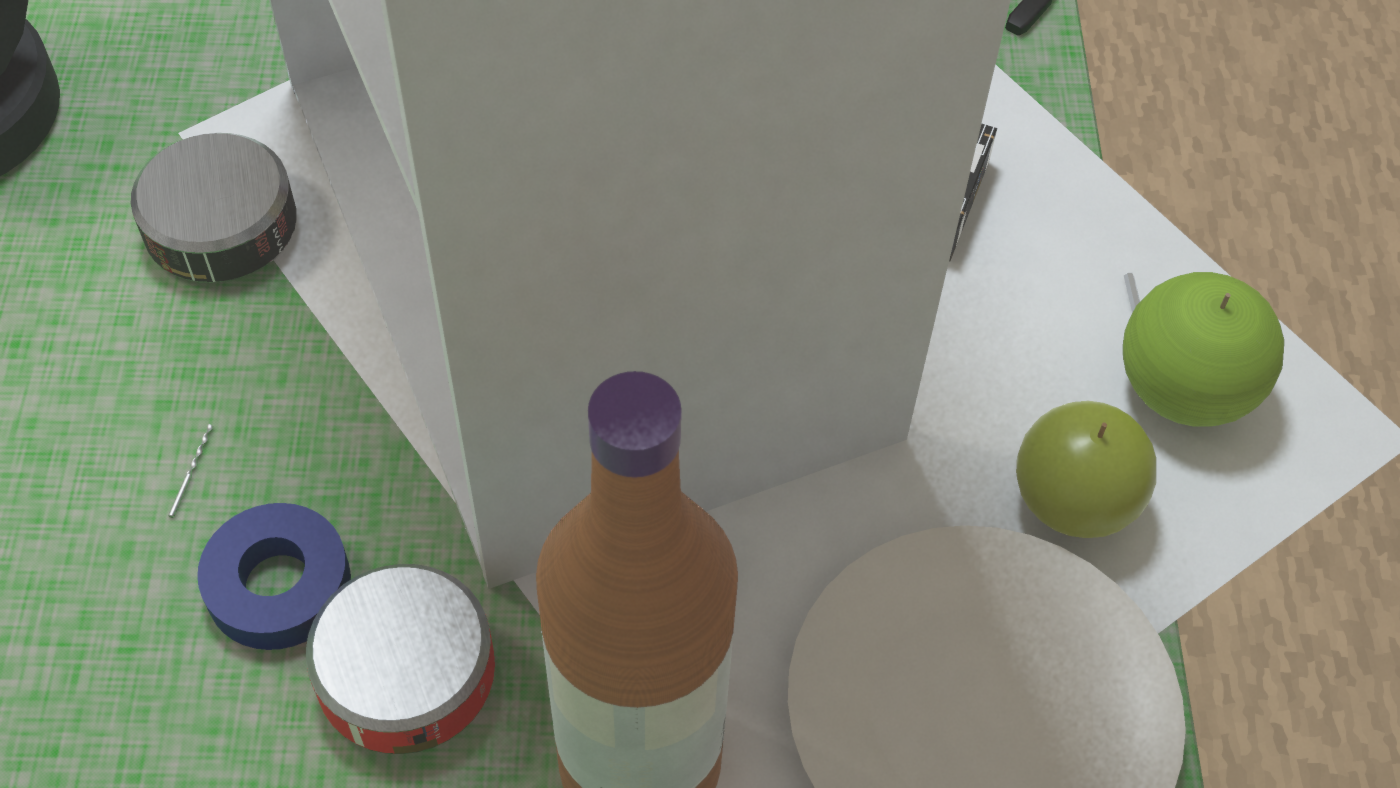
Operator: what is distance between point 167,258 and point 538,135
[A] 861 millimetres
[B] 408 millimetres
[C] 1817 millimetres
Robot: [B] 408 millimetres
Operator: what is distance between the can at pixel 401,658 and point 245,583
[A] 107 millimetres
[B] 228 millimetres
[C] 24 millimetres
[D] 50 millimetres
Robot: [A] 107 millimetres
Operator: what is distance between point 1118,507 and point 1013,720
[A] 55 millimetres
[B] 239 millimetres
[C] 114 millimetres
[D] 26 millimetres
Robot: [C] 114 millimetres
Operator: what is distance between point 622,318 and point 330,64
[A] 397 millimetres
[B] 1353 millimetres
[C] 733 millimetres
[D] 215 millimetres
Robot: [A] 397 millimetres
Operator: At what distance from the camera does the can at pixel 401,658 appear?
[A] 93 millimetres
[B] 190 millimetres
[C] 790 millimetres
[D] 388 millimetres
Robot: [C] 790 millimetres
Operator: Seen from the camera, which is farther off, point 1118,507 or point 330,64?
[A] point 1118,507
[B] point 330,64
Robot: [B] point 330,64
Operator: Range to point 167,258?
[A] 931 millimetres
[B] 492 millimetres
[C] 260 millimetres
Robot: [A] 931 millimetres
